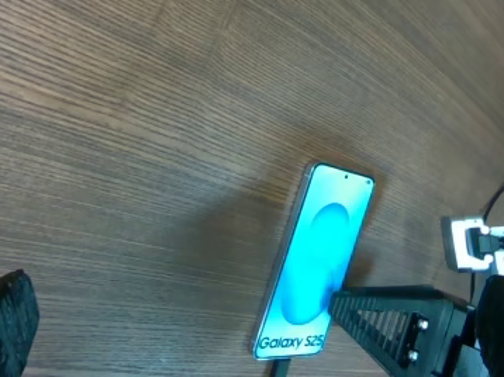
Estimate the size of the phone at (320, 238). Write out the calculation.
True span ~ 14.3 cm
Endpoints: (283, 357), (343, 169)
Apparent span = sqrt((343 - 283)**2 + (357 - 169)**2) = 197 px
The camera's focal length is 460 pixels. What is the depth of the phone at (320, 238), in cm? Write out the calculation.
Depth = focal length * true span / apparent span = 460 * 14.3 / 197 = 33.4 cm
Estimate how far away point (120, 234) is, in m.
0.246
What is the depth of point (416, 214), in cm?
41.3
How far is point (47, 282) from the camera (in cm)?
22.8
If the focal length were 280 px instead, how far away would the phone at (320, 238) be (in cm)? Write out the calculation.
Depth = focal length * true span / apparent span = 280 * 14.3 / 197 = 20.3 cm
